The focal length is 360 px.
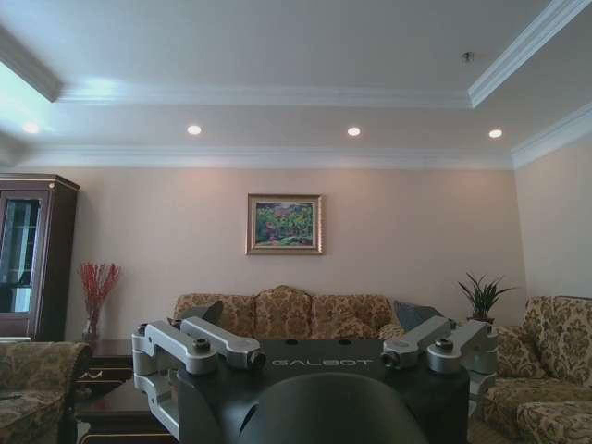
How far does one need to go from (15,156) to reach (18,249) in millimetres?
1103

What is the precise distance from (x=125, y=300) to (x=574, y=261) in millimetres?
4161

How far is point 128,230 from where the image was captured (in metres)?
3.67

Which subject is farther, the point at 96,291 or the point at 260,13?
the point at 96,291

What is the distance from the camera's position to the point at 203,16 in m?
2.11

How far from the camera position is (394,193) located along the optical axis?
384.2 centimetres

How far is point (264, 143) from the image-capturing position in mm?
3742

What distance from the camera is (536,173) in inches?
142.90

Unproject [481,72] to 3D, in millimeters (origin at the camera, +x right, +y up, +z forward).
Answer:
(1430, 1142, 2695)

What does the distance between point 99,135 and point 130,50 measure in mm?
1392

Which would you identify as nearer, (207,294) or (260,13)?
(260,13)

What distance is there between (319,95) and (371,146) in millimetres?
1121

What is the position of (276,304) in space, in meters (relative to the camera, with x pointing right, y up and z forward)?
(-0.139, -0.741, 3.335)

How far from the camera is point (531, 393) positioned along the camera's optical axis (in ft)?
6.21

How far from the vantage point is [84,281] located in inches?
131.40

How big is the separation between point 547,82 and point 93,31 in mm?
3131

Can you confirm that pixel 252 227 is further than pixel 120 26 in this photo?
Yes

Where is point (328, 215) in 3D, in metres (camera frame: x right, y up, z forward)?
(0.390, 0.097, 3.774)

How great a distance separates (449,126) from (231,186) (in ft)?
7.20

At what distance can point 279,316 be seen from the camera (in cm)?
329.4

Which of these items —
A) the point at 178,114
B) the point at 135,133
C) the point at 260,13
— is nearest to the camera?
the point at 260,13

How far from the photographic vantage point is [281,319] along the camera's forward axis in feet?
10.77

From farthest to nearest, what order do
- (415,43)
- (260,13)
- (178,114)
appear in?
(178,114), (415,43), (260,13)
